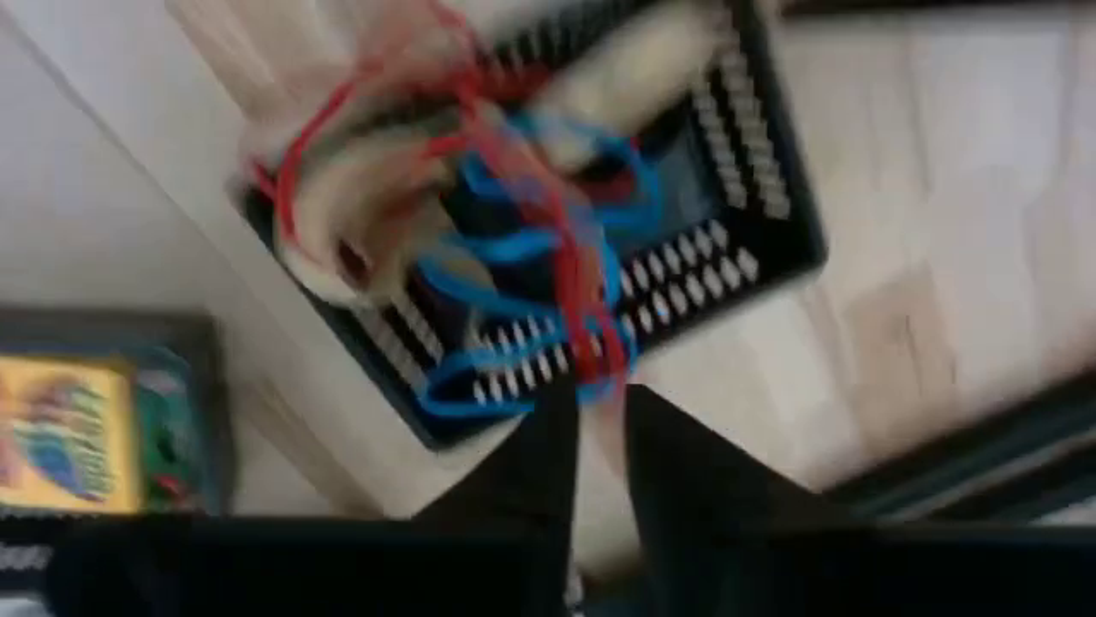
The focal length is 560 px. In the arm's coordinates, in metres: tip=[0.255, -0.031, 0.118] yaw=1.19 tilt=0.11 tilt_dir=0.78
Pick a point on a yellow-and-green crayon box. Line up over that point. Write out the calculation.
Yellow-and-green crayon box: pixel (65, 408)
Spot straight below the gripper: (553, 258)
Offset right in the image ≈ -0.178 m
Offset up in the image ≈ -0.052 m
Image right, in the arm's axes = (cos(yaw), sin(yaw)) = (cos(1.19), sin(1.19)) = (0.372, 0.928)
Image up, in the arm's axes = (-sin(yaw), cos(yaw)) = (-0.928, 0.372)
Move = offset right * image right + offset up * image up = -0.178 * (0.372, 0.928) + (-0.052) * (-0.928, 0.372) = (-0.018, -0.185) m
Goal = tip + move = (0.255, -0.031) + (-0.018, -0.185) = (0.237, -0.216) m
Distance to move = sqrt((-0.018)^2 + (-0.185)^2) = 0.186 m
Already lined up (within 0.02 m)? 0.186 >= 0.02, so no
